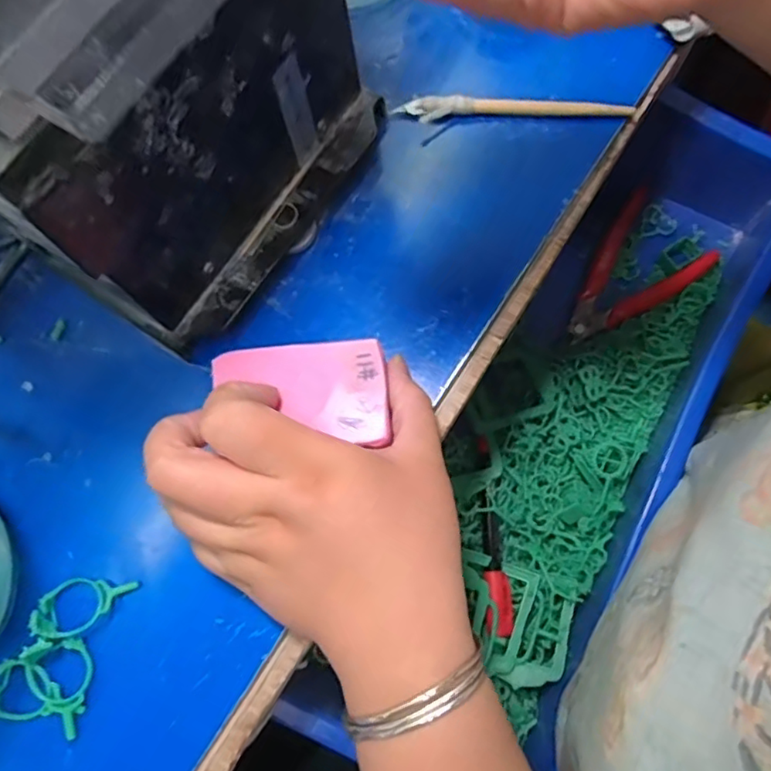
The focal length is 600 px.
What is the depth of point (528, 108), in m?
0.29
